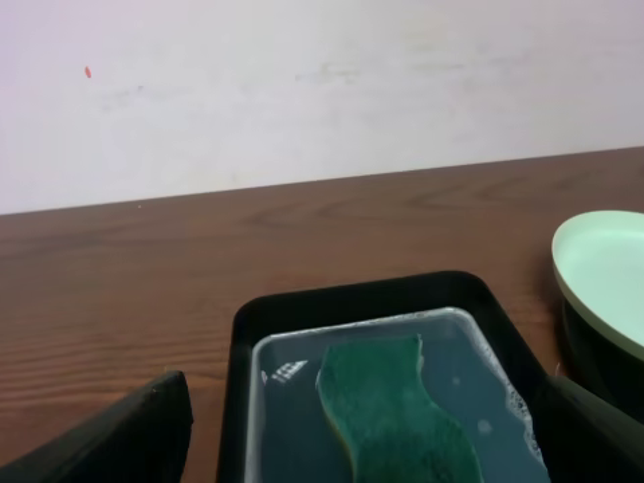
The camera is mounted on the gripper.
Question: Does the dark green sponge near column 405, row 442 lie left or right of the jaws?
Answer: Easy: right.

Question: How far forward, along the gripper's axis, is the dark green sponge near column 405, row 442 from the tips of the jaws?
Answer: Looks like 9.1 cm.

